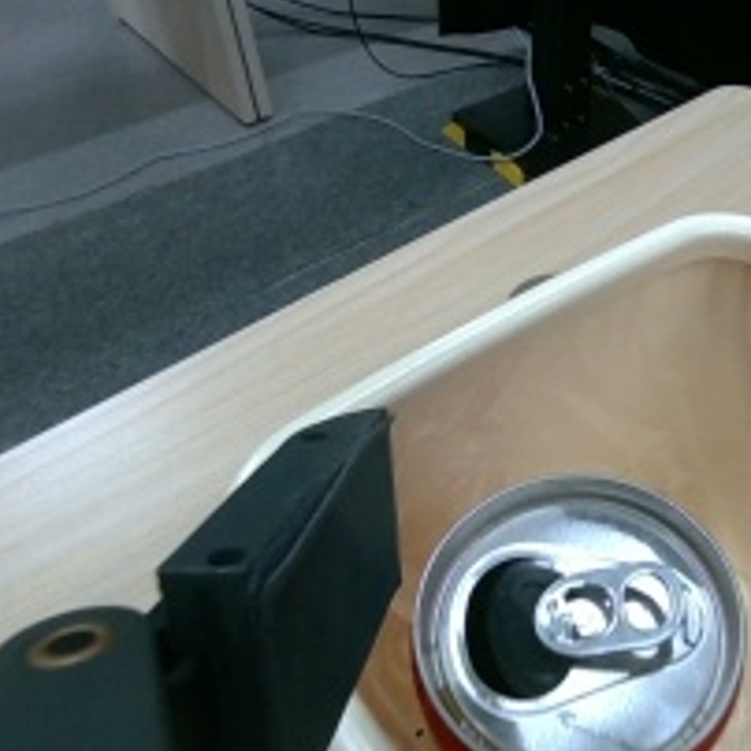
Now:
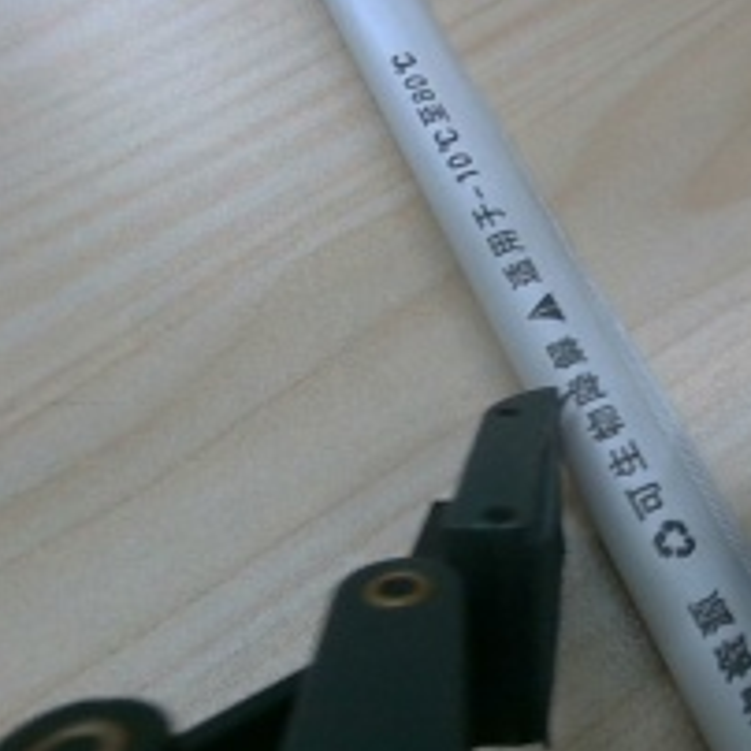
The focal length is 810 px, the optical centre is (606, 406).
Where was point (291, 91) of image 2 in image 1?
out of view
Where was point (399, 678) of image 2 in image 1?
on the gripper
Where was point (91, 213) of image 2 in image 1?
out of view
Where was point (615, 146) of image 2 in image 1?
out of view
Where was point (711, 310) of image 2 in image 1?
out of view
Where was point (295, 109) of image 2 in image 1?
out of view
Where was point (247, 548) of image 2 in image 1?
out of view
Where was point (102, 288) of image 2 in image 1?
out of view
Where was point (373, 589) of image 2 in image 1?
on the gripper
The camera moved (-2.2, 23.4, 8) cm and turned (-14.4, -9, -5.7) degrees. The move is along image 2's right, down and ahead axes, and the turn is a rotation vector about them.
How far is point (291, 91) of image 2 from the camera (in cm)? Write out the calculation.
Same point in image 1: out of view, so can't triangulate
Depth ≈ 14.6 cm
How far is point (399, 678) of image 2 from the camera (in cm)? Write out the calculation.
Same point in image 1: it moves with the camera, so can't triangulate
Depth ≈ 5.9 cm
